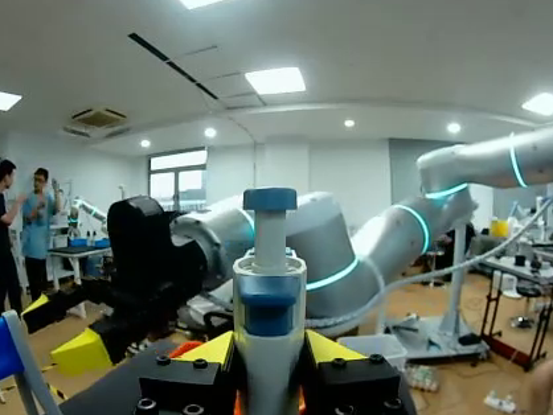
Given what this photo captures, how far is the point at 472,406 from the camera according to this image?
3.451 feet

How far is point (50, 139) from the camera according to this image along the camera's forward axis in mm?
3574

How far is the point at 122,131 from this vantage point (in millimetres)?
4150

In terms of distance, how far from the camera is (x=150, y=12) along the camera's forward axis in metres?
1.567

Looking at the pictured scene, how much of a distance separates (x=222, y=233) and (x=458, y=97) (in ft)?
12.937

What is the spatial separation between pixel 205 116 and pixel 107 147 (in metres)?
2.468

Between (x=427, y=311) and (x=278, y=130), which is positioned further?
(x=278, y=130)

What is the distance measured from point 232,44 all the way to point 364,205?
3.857m

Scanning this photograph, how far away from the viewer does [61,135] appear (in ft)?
12.402

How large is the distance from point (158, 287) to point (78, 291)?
0.301 feet

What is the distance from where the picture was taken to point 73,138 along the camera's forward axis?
4078mm

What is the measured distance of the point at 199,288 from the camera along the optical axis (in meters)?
0.280

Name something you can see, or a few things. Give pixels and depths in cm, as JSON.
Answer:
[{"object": "pipette", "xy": [267, 296], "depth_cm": 8.6}]

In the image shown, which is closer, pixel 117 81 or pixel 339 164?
pixel 117 81

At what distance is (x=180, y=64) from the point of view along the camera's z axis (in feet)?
8.110

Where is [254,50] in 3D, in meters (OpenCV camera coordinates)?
(-0.195, -1.499, 2.375)

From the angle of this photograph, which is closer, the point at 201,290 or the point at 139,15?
the point at 201,290

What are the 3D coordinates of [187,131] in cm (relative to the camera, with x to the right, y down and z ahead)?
(-152.2, -133.0, 455.8)
